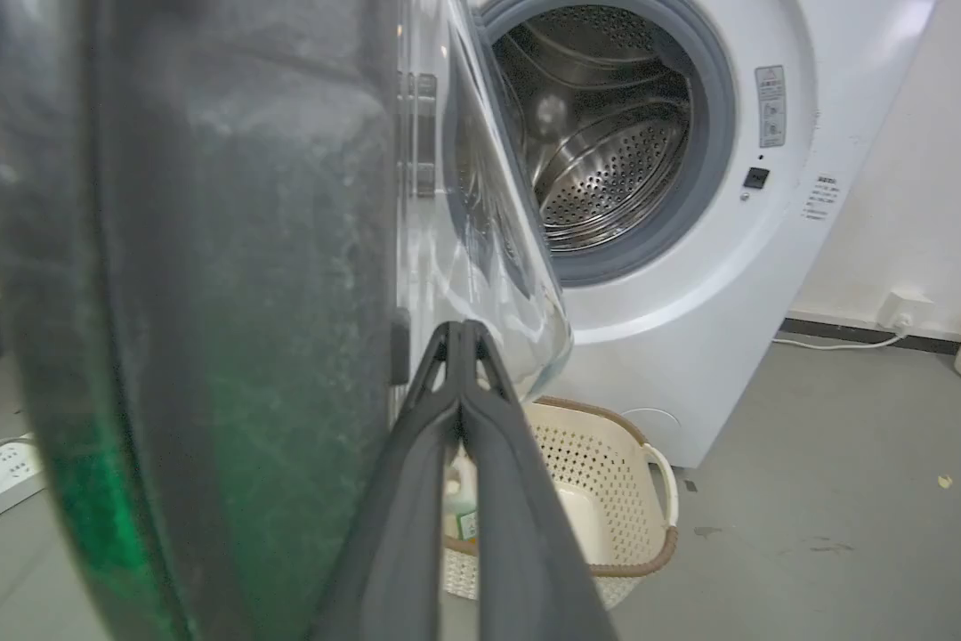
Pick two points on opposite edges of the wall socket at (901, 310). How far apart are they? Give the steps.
Actual span: about 11.9 cm
Edge pixels: (880, 305), (928, 317)
Span in pixels = sqrt((928 - 880)^2 + (317 - 305)^2) = 49 px
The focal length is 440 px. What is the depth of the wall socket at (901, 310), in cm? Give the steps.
Depth = focal length * actual span / span in pixels = 440 * 11.9 / 49 = 106.9 cm
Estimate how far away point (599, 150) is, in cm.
83.4
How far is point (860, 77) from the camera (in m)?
0.405
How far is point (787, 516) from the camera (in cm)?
67.8
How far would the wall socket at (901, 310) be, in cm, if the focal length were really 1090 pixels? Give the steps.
Depth = focal length * actual span / span in pixels = 1090 * 11.9 / 49 = 264.7 cm
